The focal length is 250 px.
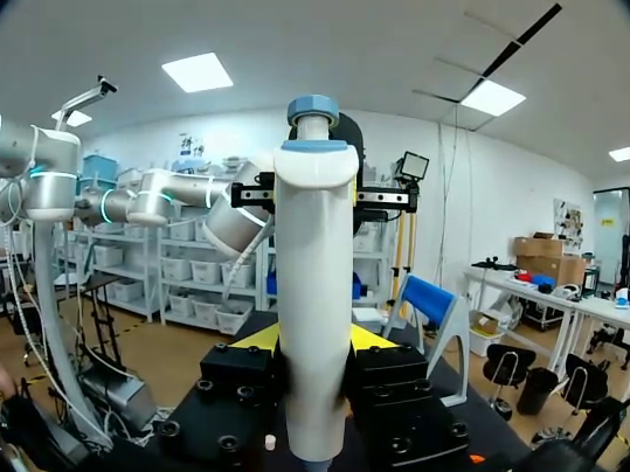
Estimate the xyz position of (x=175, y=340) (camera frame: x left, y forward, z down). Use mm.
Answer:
(1356, 1971, 1019)

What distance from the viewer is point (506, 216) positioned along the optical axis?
2.69 m

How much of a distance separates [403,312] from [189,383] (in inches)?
76.43

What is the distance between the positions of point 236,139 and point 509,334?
3799 millimetres

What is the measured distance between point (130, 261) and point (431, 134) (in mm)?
4382

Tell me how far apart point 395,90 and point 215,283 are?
107.27 inches

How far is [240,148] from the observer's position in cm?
275.3

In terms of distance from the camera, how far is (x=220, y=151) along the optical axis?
2758 millimetres

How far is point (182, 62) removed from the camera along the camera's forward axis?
1601 mm

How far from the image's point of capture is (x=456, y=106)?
2.22 meters

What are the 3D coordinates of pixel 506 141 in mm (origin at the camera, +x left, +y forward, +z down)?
(-2877, 2669, -1413)

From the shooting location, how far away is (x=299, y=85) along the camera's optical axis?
2.25 meters

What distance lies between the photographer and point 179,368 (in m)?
1.53

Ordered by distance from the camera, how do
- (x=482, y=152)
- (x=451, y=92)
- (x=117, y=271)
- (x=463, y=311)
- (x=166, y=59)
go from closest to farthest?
(x=463, y=311) < (x=166, y=59) < (x=451, y=92) < (x=117, y=271) < (x=482, y=152)

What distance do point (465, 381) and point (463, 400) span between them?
56 millimetres

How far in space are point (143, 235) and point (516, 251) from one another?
4.71 meters

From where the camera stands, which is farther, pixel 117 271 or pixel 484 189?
pixel 484 189

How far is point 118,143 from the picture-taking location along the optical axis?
9.130 feet

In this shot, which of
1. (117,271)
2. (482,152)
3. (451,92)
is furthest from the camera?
(482,152)

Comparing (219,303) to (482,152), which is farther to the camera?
(482,152)

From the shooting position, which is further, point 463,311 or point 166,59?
point 166,59

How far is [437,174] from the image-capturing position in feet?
8.85

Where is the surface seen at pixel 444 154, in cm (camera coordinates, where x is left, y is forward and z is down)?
(-164.0, 269.4, -102.8)
